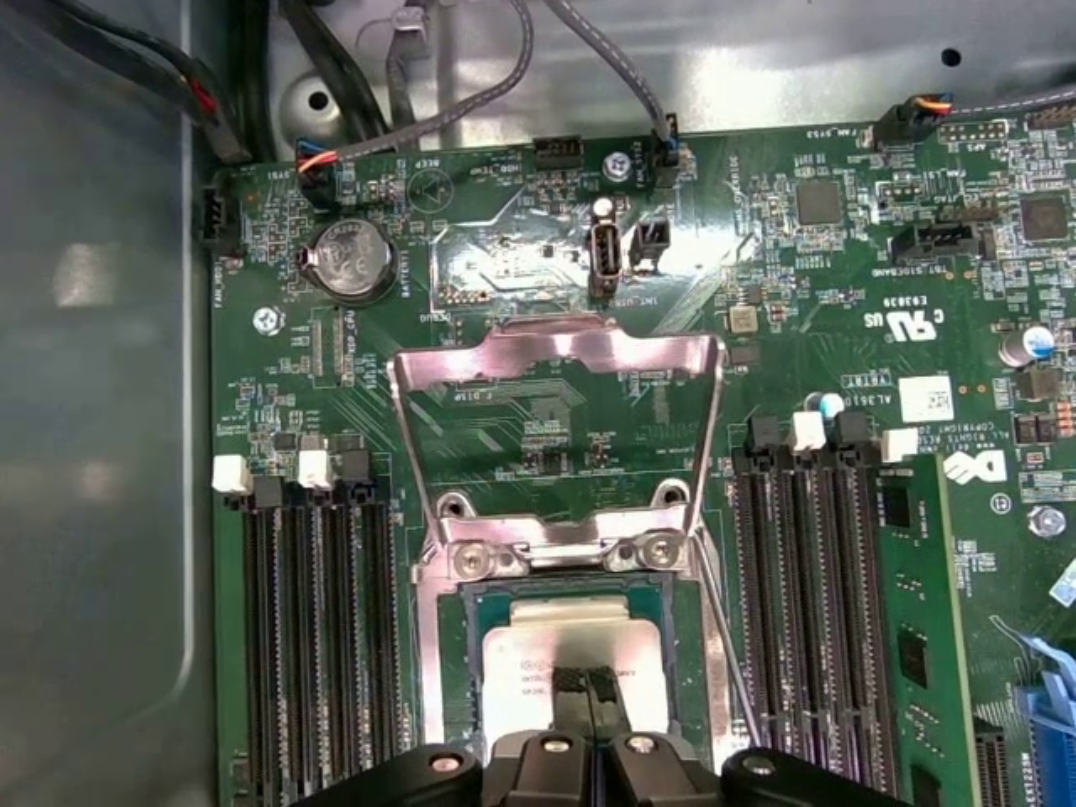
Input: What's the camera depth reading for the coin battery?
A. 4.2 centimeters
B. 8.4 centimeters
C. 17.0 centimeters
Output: C
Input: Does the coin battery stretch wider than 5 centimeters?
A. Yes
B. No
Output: B
